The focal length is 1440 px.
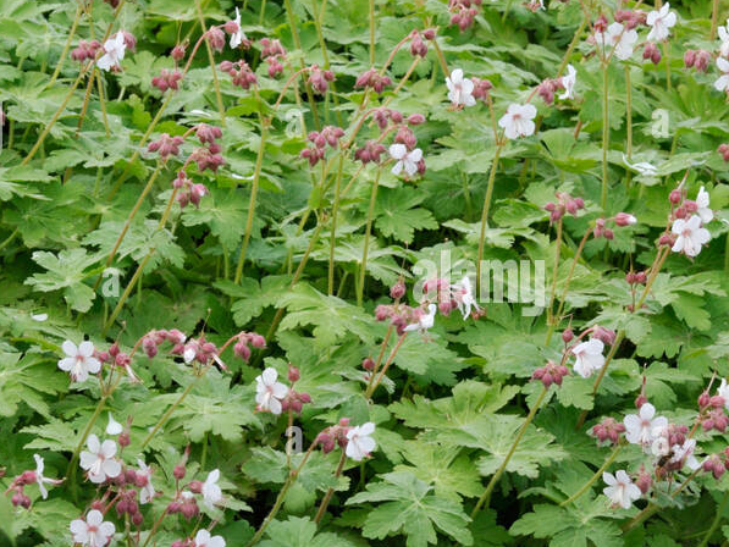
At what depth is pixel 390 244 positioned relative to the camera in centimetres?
395

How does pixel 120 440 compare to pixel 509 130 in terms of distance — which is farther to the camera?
pixel 509 130

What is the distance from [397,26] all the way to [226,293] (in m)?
1.17

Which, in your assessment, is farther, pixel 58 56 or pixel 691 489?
pixel 58 56

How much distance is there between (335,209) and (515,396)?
638mm

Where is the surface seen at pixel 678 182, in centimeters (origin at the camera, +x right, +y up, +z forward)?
(88, 26, 399)

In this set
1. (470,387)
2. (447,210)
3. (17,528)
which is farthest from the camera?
(447,210)

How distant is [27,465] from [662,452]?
1.38 m

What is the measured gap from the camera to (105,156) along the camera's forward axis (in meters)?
3.86

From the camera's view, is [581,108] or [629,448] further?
[581,108]

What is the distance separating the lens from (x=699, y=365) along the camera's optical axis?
137 inches

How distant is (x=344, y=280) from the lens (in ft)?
12.6

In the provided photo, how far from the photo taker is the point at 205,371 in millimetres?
3295

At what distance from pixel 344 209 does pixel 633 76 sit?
3.71 ft

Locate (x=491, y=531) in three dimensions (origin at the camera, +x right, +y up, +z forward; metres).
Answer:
(0.28, -0.58, 3.21)

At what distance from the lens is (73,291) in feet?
11.4

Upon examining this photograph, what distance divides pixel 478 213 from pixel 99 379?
1272 millimetres

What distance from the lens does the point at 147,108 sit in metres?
4.35

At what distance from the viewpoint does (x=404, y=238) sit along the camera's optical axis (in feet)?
12.4

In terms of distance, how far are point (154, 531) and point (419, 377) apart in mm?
907

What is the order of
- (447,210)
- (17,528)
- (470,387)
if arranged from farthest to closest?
(447,210), (470,387), (17,528)

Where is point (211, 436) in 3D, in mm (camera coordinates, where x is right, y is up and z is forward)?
(-347, -372, 3311)

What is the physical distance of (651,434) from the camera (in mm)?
2996
